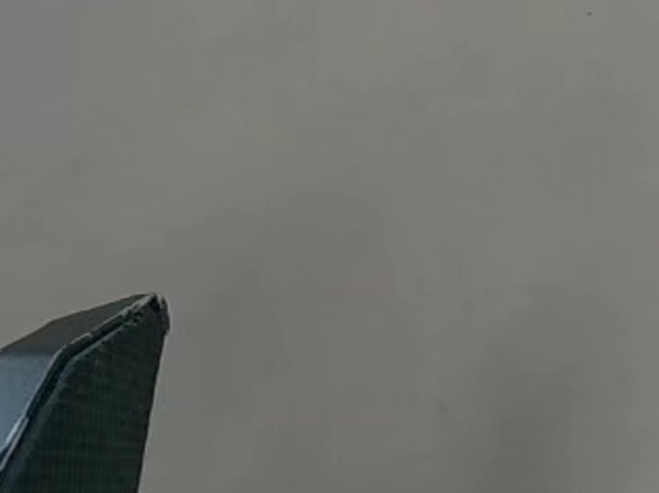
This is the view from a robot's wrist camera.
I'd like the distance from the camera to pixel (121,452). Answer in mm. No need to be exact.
89
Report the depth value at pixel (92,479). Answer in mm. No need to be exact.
80
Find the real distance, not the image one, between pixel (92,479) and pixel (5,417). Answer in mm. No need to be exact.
14
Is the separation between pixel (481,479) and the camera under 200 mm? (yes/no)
yes
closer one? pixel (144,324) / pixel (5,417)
pixel (5,417)
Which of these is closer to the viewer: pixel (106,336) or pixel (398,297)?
pixel (106,336)
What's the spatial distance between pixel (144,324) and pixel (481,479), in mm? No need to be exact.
87
